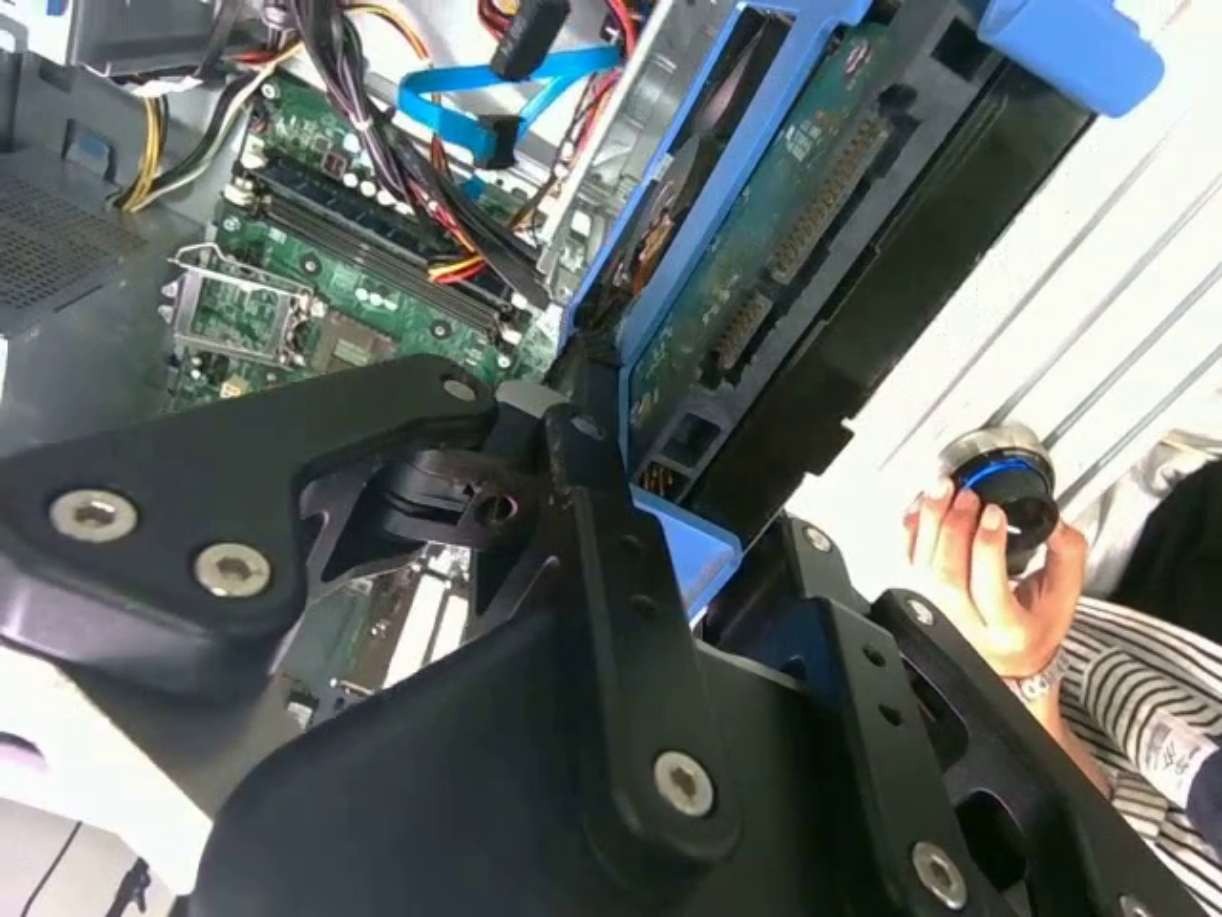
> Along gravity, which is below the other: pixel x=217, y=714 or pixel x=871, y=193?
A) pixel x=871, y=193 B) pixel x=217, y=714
A)
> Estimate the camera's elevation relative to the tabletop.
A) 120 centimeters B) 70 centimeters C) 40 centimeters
C)
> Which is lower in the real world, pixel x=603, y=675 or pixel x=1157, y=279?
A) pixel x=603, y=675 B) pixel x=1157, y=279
B)
